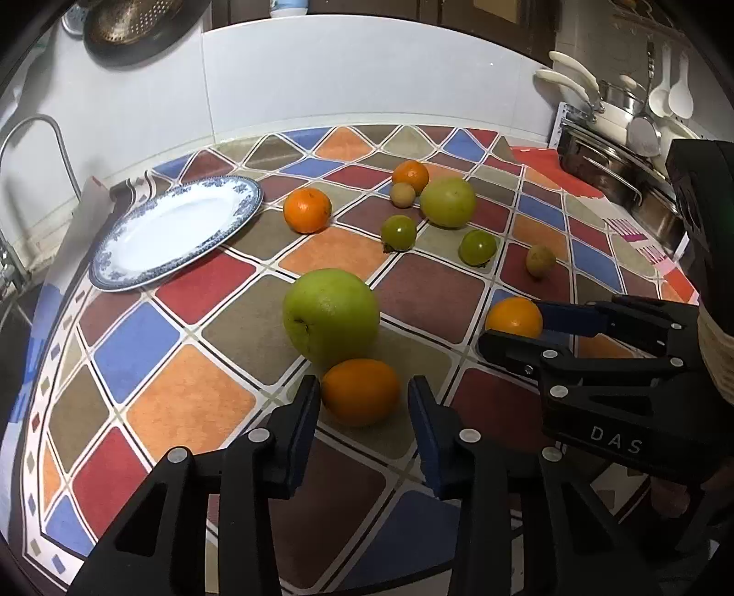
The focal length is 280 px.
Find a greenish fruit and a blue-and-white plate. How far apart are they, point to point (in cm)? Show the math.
Greenish fruit: pixel (330, 309), depth ≈ 12.2 cm
Blue-and-white plate: pixel (177, 226), depth ≈ 24.9 cm
Gap in the image plane ≈ 21.0 cm
Depth gap = 24.9 - 12.2 = 12.7 cm
Distance = √(gap in the image plane² + depth gap²) = √(21.0² + 12.7²) = 24.5 cm
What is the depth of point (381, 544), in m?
0.089
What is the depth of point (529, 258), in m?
0.198
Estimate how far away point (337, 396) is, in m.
0.113
